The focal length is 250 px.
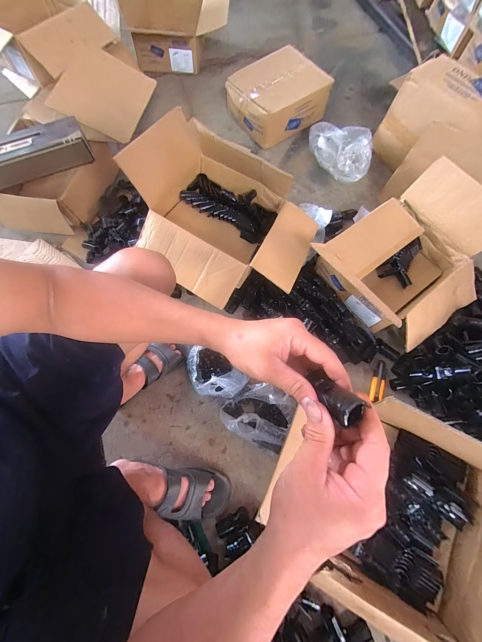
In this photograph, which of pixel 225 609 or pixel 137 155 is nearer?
pixel 225 609

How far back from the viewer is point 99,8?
102.0 cm

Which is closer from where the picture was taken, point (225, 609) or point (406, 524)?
point (225, 609)

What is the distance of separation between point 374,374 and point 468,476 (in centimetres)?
27.5

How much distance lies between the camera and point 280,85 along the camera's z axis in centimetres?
94.4

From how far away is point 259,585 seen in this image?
22.7cm

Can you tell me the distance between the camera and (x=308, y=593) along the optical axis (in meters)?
0.612

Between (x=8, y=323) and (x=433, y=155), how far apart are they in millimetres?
1178

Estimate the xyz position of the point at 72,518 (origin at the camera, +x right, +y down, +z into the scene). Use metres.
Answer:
(-0.250, 0.286, 0.385)

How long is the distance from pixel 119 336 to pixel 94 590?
32.9 cm

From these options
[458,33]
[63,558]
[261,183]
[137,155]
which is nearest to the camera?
[63,558]

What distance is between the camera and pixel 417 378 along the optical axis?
74.3 cm

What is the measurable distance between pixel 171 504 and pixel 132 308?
53.6cm

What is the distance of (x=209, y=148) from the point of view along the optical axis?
2.199 feet

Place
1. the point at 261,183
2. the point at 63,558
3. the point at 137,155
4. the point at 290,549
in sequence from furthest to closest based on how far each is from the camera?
the point at 261,183, the point at 137,155, the point at 63,558, the point at 290,549

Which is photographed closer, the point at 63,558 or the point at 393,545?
the point at 63,558

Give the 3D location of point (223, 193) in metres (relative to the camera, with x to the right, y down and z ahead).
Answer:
(-0.059, -0.412, 0.772)

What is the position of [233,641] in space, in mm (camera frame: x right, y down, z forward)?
(-7, 248, 221)

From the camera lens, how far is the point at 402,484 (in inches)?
24.41

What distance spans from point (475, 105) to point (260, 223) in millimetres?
743

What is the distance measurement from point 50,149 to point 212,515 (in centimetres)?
113.1

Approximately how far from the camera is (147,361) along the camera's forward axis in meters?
0.684

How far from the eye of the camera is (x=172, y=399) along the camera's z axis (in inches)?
28.78
